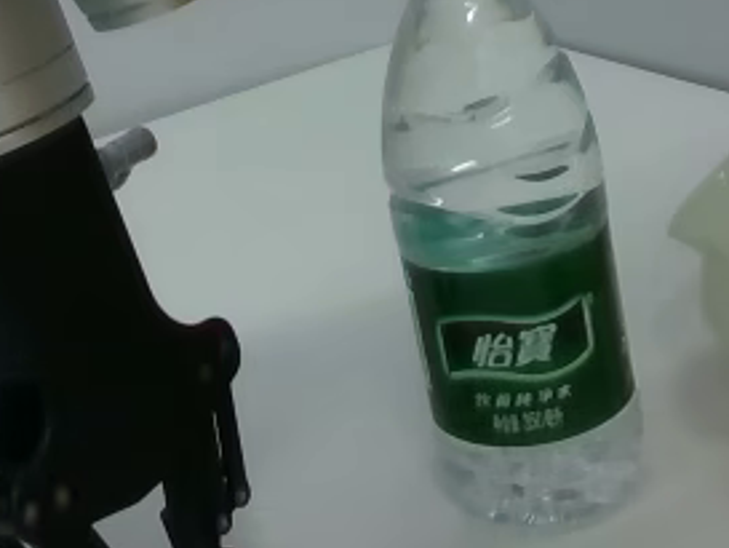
Would you say pixel column 230, row 110 or pixel column 228, row 367 is farther from the camera?
=> pixel column 230, row 110
i need the depth for pixel column 439, row 110
I need it in cm.
=> 42.2
Distance from camera to pixel column 535, row 108: does it exceed 80 centimeters? Return a boolean.
=> false
pixel column 25, row 364 vs pixel column 620, row 335, which is further away
=> pixel column 620, row 335
